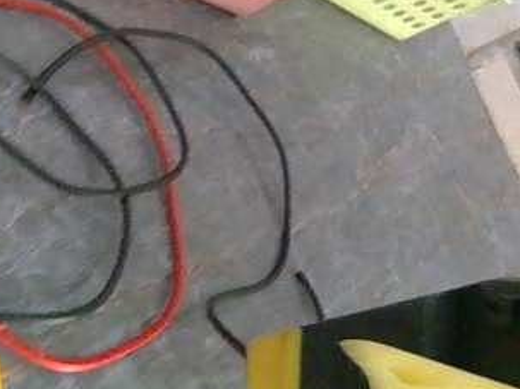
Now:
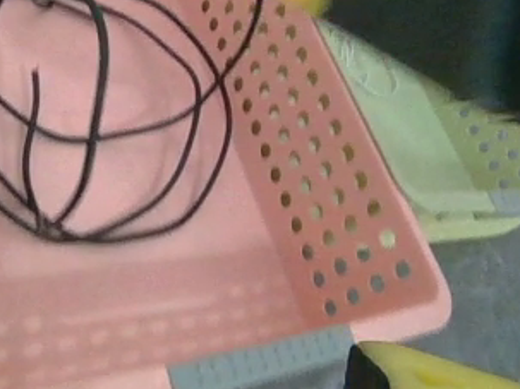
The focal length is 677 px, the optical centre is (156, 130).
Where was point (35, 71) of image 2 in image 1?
out of view
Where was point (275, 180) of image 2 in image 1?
out of view
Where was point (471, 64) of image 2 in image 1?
moved
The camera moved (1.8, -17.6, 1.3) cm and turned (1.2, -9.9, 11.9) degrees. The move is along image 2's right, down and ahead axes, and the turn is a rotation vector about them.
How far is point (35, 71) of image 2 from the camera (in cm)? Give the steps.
In image 1: out of view, so can't triangulate
Depth ≈ 34.4 cm
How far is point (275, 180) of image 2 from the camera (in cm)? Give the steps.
In image 1: out of view, so can't triangulate
Depth ≈ 36.3 cm
